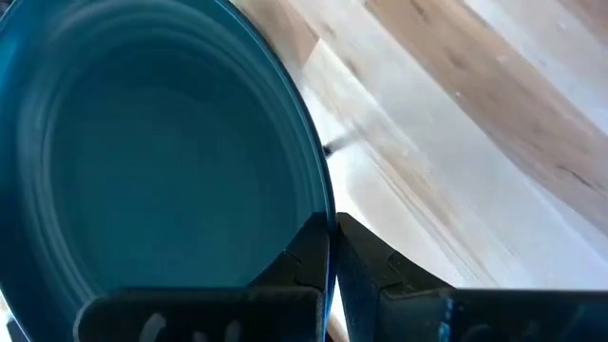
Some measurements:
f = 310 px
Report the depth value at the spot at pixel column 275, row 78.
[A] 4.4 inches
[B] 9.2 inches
A
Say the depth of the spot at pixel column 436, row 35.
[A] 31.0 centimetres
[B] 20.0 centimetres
B
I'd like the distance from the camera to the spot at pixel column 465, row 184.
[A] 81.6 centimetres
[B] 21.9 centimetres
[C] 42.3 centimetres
B
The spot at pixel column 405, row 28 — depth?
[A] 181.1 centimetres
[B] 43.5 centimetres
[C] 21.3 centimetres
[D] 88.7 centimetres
C
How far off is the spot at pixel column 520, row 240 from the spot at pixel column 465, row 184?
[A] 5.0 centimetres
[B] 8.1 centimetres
A
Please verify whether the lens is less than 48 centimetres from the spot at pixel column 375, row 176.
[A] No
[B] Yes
B
